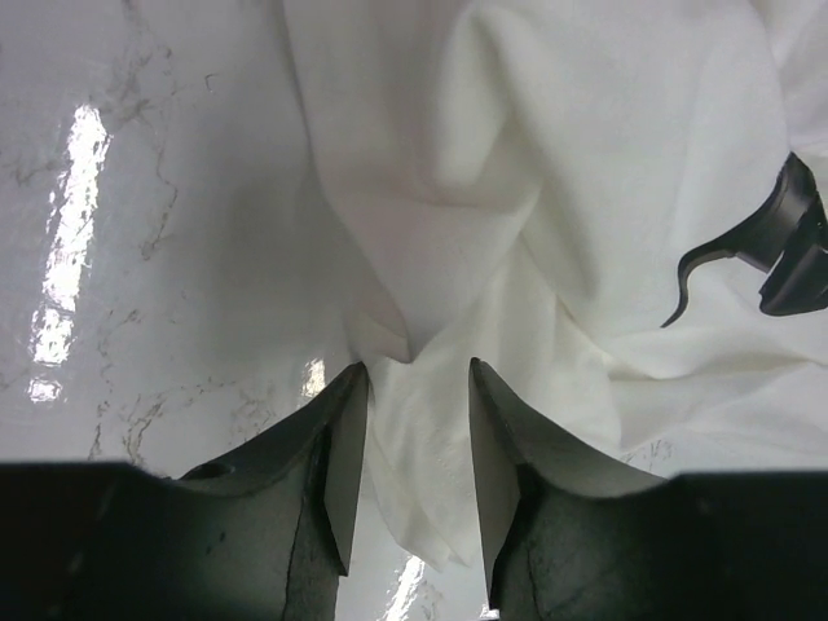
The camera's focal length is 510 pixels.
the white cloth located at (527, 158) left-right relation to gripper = Right
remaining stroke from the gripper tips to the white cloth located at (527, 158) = 1.2 in
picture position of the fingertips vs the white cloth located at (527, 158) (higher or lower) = Lower
